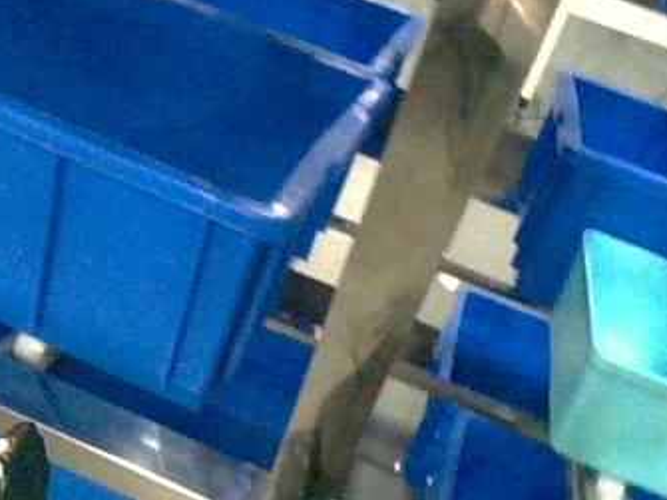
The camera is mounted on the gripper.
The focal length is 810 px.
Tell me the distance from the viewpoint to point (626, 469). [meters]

0.626 m

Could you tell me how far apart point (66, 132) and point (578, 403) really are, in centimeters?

41.6 cm

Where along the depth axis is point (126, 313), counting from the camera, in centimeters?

52.1 cm

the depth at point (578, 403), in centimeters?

61.3 cm

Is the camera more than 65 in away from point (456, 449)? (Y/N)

N

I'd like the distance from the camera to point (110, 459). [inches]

20.3 in

